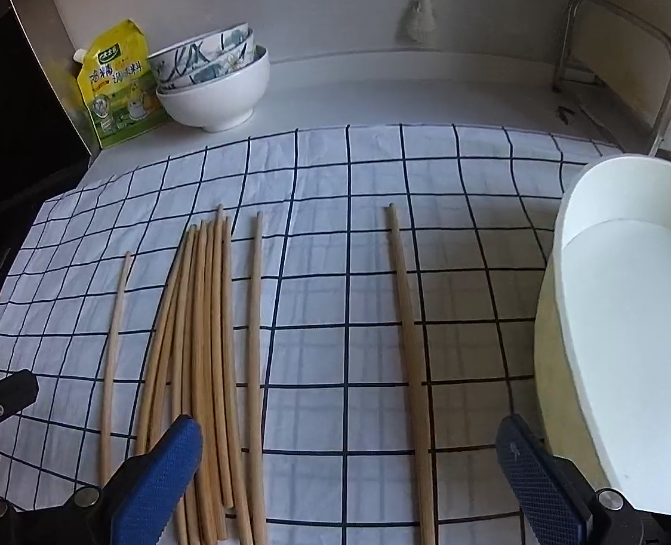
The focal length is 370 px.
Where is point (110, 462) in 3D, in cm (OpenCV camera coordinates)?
(-15.1, 11.8, 18.5)

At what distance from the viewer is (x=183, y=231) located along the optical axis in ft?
0.99

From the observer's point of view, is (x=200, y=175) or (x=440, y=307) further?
(x=200, y=175)

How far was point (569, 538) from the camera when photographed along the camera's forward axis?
0.165 ft

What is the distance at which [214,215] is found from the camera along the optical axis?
0.31 m

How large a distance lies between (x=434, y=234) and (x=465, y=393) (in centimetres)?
12.1

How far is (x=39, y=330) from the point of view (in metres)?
0.27

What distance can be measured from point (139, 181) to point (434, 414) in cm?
36.2

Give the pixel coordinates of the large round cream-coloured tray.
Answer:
[575,206]

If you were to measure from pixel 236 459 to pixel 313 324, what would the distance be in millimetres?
96

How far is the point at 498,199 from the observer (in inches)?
11.00

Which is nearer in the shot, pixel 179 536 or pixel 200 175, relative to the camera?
pixel 179 536

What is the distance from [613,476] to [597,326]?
0.12 meters

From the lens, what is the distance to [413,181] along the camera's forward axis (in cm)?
30.0

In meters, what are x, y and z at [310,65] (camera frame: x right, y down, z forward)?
(-0.035, -0.277, 0.434)

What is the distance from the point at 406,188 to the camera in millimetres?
296

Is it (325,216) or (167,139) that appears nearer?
(325,216)

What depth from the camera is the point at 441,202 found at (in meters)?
0.28
